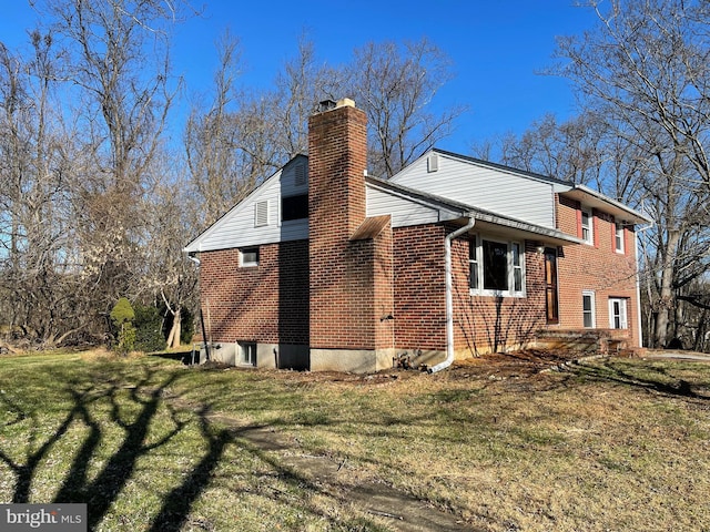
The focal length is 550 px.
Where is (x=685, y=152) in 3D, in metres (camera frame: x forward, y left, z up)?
(8.96, -5.38, 1.85)

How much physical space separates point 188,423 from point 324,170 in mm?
6423

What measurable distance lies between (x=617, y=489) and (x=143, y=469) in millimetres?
4027

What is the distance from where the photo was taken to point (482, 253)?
12.1 meters

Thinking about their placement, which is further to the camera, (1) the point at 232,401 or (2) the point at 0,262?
(2) the point at 0,262

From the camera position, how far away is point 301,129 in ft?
96.8

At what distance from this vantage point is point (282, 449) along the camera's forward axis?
5.62 meters

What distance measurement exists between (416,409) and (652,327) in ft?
95.6

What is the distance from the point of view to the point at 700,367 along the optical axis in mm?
11234

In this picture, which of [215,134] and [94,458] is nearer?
[94,458]

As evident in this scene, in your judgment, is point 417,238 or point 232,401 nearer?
point 232,401

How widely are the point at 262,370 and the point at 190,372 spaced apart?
153cm

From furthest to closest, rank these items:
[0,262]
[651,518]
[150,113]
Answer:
[150,113] → [0,262] → [651,518]

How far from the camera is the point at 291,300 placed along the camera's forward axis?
41.7 ft

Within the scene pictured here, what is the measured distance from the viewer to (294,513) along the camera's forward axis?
3918 mm

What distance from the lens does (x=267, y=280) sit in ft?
43.6

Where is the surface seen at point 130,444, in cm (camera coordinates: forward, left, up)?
(575, 235, -188)

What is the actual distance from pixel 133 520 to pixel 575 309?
569 inches

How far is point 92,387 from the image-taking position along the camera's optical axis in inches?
393

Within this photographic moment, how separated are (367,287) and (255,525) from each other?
7227mm

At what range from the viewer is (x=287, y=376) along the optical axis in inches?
428

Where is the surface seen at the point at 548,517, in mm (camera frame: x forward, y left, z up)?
(3883, -1368, -1776)

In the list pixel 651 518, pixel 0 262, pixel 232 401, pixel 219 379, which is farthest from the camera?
pixel 0 262
